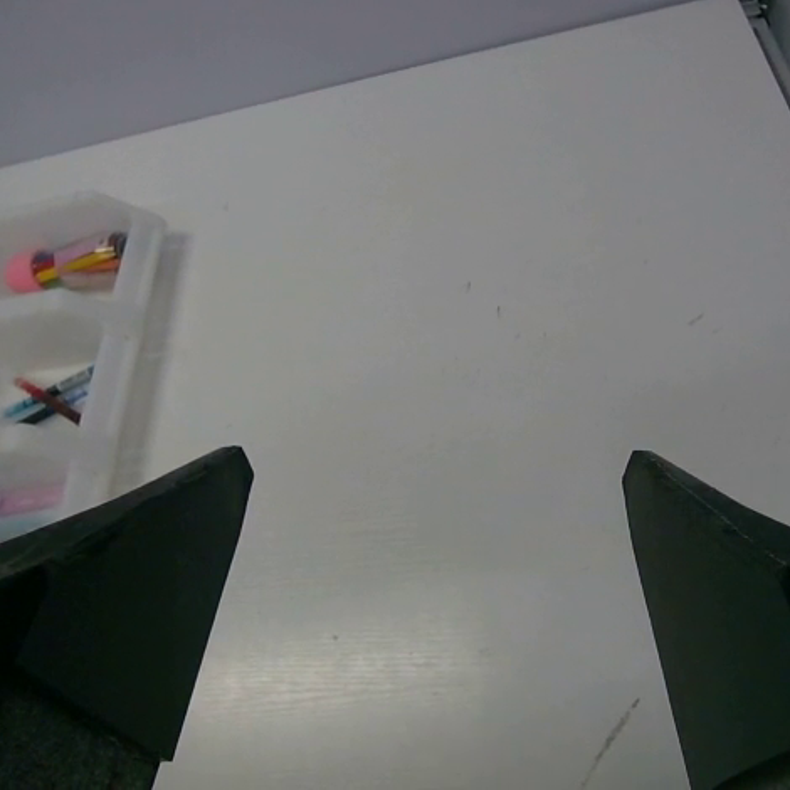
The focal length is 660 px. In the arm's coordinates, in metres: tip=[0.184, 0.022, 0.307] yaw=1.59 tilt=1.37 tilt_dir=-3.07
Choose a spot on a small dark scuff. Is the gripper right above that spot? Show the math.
Small dark scuff: pixel (609, 740)
Spot straight below the gripper: (565, 637)
Offset right in the picture ≈ 0.021 m
Offset up in the picture ≈ -0.055 m
Picture right, in the arm's axes = (cos(yaw), sin(yaw)) = (cos(1.59), sin(1.59)) = (-0.019, 1.000)
Picture up, in the arm's axes = (-sin(yaw), cos(yaw)) = (-1.000, -0.019)
Move = offset right × picture right + offset up × picture up = 0.021 × (-0.019, 1.000) + (-0.055) × (-1.000, -0.019) = (0.055, 0.022) m
Target = tip + move = (0.184, 0.022) + (0.055, 0.022) = (0.239, 0.044) m
Length of the move = √(0.055² + 0.022²) = 0.059 m
Lined up (within 0.02 m)? 0.059 ≥ 0.02, so no
